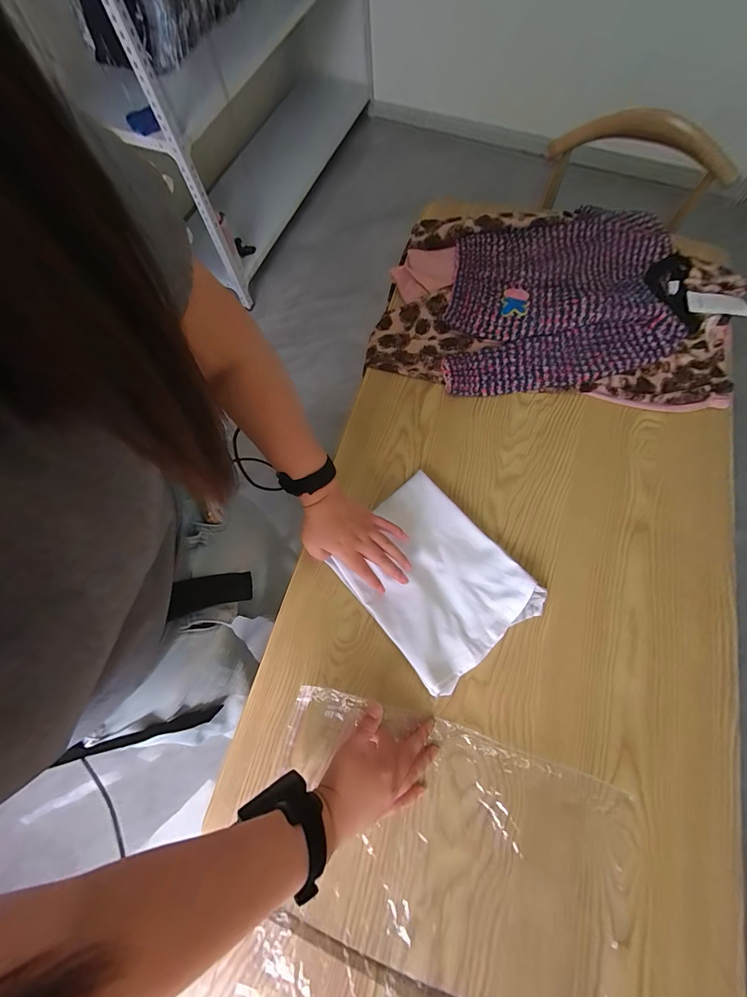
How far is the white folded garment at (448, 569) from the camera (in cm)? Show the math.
Edges: (374, 510), (494, 647)
Actual span ≈ 24.8 cm
Apparent span = √((494 − 374)² + (647 − 510)²) = 182 px
Focal length ≈ 370 px
Depth = focal length × actual span / apparent span = 370 × 24.8 / 182 = 50.4 cm
